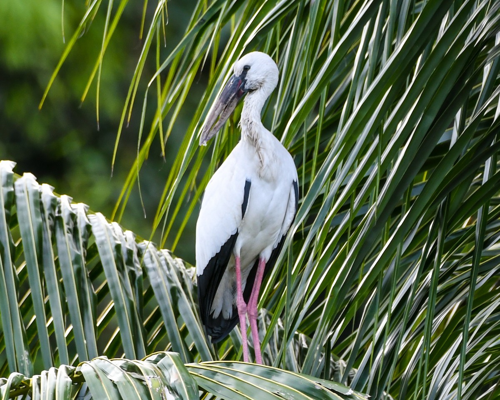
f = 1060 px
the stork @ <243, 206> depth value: 7.0 ft
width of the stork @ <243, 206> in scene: 0.6 ft
